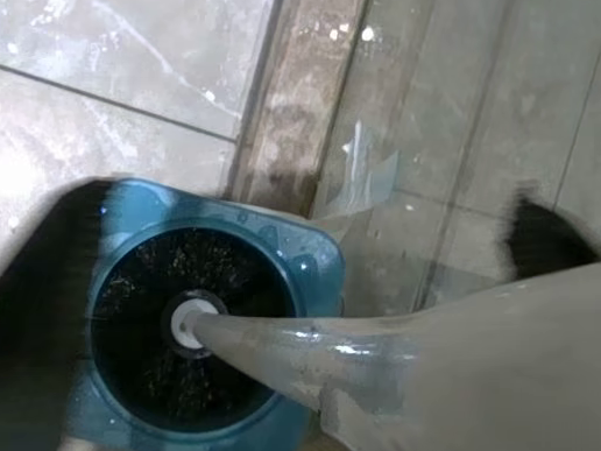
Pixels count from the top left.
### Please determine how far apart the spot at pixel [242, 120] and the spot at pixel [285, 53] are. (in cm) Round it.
~5cm

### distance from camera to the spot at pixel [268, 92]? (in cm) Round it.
~43cm

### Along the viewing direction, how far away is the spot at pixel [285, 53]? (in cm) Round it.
~43cm

